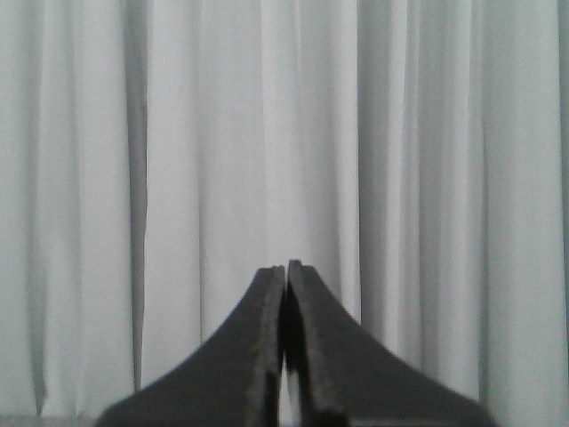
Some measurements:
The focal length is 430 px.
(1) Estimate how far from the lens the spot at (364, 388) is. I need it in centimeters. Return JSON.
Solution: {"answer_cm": 6}
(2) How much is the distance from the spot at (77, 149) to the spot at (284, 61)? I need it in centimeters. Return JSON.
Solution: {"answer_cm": 34}
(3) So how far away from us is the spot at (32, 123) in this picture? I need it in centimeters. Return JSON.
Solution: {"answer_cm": 68}
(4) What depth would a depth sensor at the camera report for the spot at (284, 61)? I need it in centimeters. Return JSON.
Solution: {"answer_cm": 68}
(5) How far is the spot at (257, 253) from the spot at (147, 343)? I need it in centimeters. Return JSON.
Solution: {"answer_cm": 20}
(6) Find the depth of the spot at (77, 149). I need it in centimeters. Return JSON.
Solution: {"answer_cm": 67}
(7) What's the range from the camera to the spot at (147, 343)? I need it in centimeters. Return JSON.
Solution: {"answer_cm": 63}
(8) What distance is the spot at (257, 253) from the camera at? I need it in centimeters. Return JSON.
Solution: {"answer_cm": 67}
